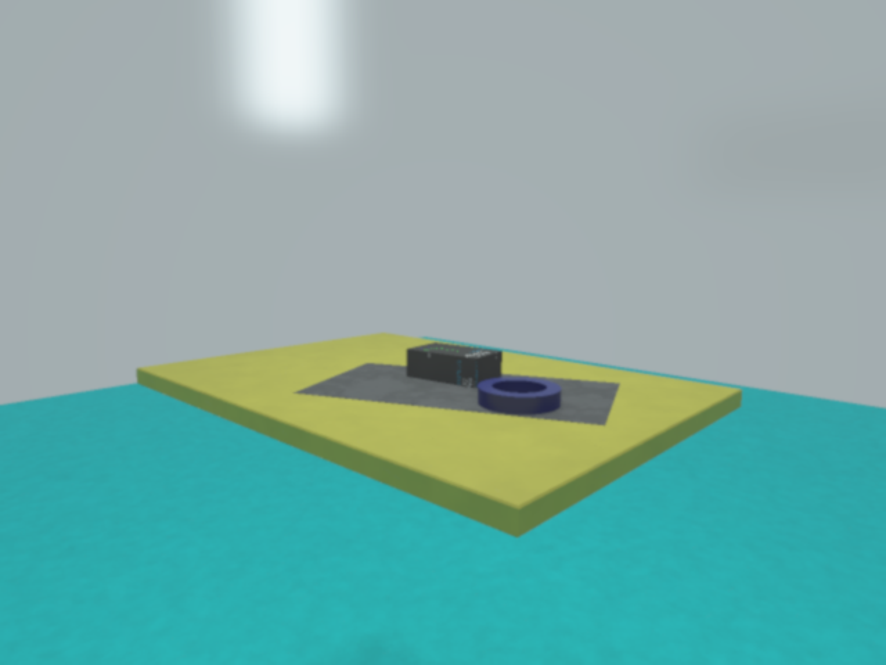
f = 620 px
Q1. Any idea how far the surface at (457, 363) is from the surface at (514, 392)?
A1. 107mm

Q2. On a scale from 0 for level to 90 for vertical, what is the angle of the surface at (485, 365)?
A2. 89 deg

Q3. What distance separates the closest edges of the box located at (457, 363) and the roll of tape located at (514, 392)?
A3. 43mm

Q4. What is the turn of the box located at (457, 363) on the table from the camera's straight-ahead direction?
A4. 54 deg

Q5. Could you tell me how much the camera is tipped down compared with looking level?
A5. 9 deg

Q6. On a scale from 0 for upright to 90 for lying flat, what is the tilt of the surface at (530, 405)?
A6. 0 deg

